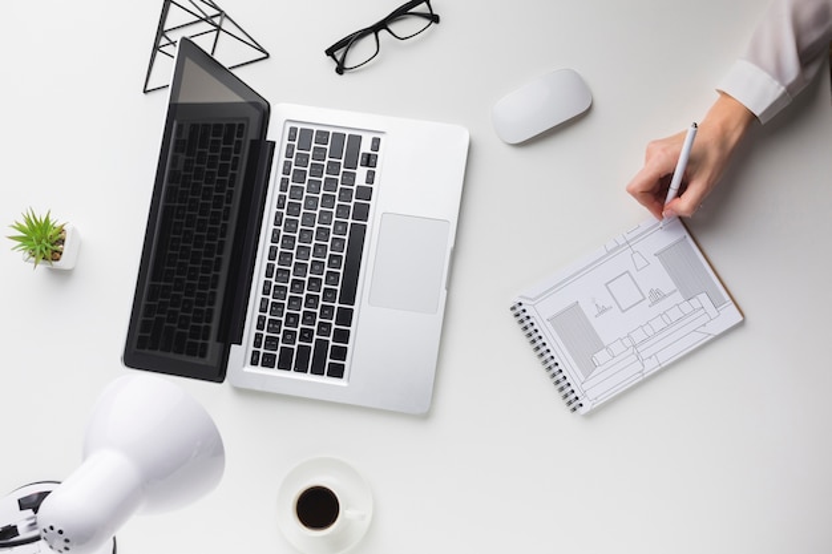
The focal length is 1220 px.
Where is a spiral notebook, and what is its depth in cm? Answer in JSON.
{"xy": [624, 312], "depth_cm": 132.2}
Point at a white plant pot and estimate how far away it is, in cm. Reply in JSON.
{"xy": [65, 254], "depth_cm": 135.1}
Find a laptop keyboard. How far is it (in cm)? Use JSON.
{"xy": [315, 250], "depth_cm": 133.2}
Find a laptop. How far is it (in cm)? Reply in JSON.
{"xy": [297, 246], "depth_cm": 133.3}
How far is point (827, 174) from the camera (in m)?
1.318
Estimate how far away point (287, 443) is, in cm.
133.9
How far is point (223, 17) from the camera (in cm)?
137.2
